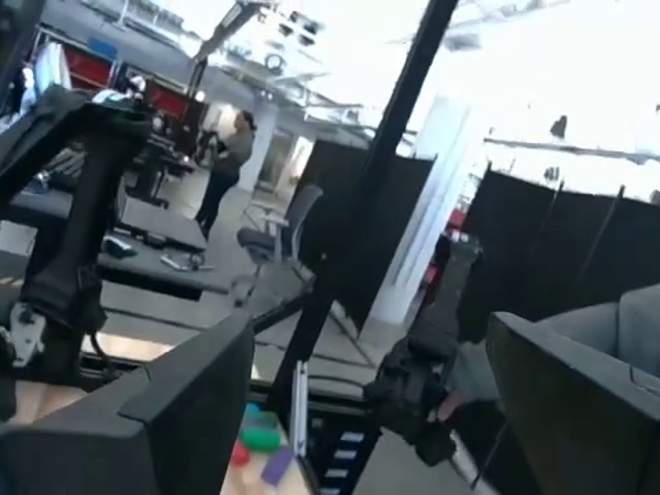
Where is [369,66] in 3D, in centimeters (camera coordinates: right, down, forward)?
(38.6, -178.5, 440.4)

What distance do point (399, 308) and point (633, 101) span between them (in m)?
2.526

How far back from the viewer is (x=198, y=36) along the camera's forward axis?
423.0cm

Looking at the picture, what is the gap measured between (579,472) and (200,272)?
115.2cm

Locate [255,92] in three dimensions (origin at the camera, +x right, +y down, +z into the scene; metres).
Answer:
(-0.751, -1.548, 4.473)

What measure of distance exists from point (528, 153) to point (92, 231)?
388.9 centimetres

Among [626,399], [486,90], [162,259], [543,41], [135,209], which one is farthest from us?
[486,90]

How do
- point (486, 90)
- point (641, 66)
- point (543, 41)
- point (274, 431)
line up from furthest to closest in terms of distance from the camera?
point (486, 90)
point (543, 41)
point (641, 66)
point (274, 431)

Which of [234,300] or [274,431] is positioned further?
[234,300]

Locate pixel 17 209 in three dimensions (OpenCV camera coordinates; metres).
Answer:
(-0.637, -0.077, 0.902)

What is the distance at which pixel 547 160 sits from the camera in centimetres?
370.2

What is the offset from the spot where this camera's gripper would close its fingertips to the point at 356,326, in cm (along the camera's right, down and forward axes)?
(24.3, 73.2, 412.0)

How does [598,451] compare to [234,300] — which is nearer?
[598,451]

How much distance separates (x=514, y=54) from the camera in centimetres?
381.6

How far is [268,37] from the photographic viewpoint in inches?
171.00

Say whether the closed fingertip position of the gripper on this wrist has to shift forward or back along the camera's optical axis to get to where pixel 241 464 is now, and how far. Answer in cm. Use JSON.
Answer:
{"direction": "forward", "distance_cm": 51.8}

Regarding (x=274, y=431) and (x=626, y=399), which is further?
(x=274, y=431)

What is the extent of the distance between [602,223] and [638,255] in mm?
269

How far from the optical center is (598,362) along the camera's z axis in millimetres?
77

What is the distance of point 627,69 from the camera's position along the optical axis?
10.699 ft

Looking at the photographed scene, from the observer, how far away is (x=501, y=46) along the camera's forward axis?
3.850 m

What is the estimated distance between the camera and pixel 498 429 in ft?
8.681

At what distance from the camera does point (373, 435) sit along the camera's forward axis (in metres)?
0.882

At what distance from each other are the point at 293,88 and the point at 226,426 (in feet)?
15.488

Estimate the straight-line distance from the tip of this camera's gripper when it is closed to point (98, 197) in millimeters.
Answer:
569

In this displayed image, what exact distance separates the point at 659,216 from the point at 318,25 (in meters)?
3.491

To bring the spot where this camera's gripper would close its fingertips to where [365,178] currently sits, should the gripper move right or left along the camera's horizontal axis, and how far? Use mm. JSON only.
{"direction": "right", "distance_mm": 45}
